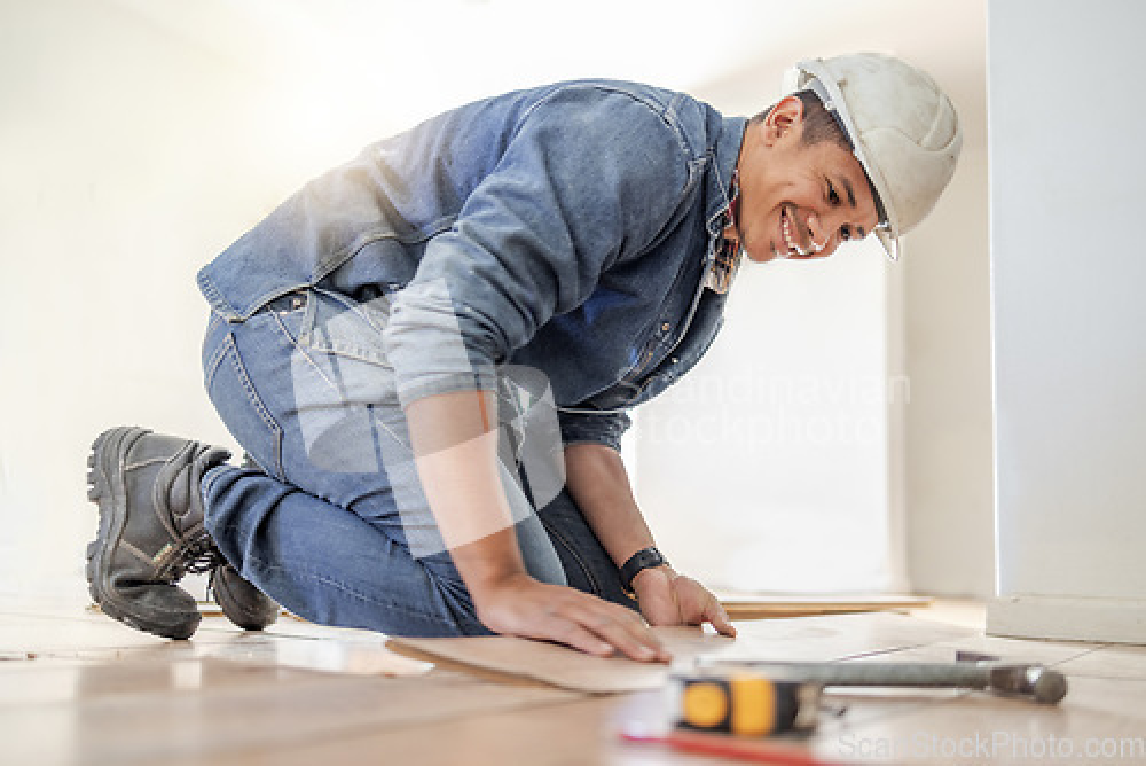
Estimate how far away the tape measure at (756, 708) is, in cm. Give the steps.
Edge pixels: (673, 696), (819, 712)
True span parallel to the image plane ≈ 8.8 cm
Span in the image = sqrt((819 - 673)^2 + (712 - 696)^2) = 147 px
Focal length ≈ 1070 px
Depth = focal length * true span / span in the image = 1070 * 8.8 / 147 = 64.1 cm
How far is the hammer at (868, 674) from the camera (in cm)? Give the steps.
Edge pixels: (712, 663), (1067, 690)
True span parallel to the image plane ≈ 29.5 cm
Span in the image = sqrt((1067 - 712)^2 + (690 - 663)^2) = 356 px
Depth = focal length * true span / span in the image = 1070 * 29.5 / 356 = 88.7 cm
